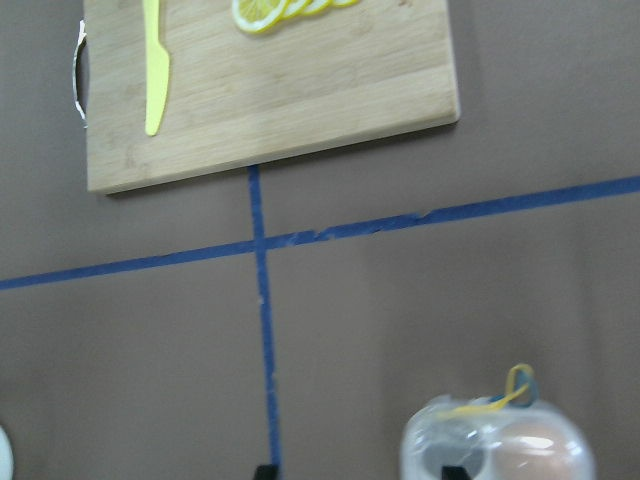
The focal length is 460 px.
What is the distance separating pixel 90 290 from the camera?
0.437 metres

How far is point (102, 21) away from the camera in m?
0.438

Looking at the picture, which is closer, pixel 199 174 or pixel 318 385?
pixel 318 385

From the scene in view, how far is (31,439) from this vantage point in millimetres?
450

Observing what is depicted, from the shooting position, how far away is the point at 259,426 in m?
0.366

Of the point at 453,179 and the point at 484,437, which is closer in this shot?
the point at 484,437

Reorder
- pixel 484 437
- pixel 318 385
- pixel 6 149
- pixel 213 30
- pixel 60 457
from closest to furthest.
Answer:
pixel 484 437 < pixel 318 385 < pixel 213 30 < pixel 60 457 < pixel 6 149

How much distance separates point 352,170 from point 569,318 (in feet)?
0.588

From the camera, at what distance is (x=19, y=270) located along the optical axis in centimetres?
47.2

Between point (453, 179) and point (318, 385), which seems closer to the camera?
point (453, 179)

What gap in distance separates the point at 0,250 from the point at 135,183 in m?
0.195

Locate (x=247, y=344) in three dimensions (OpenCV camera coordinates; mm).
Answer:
(-60, 86, 375)

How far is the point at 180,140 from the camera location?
0.394m

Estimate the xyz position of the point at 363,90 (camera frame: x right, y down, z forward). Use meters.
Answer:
(0.031, -0.108, 0.338)

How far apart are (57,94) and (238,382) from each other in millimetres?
346

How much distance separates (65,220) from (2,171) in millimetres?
111

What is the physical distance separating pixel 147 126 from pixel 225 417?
10.15 inches

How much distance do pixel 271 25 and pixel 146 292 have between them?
9.88 inches

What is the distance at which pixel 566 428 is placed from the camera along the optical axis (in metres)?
0.274

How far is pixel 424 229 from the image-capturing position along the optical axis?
331mm

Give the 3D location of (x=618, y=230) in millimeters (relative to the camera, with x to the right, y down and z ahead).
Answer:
(186, -5, 289)

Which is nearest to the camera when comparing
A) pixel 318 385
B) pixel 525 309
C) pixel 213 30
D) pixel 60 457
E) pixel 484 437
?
pixel 484 437

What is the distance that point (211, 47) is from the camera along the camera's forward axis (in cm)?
38.9
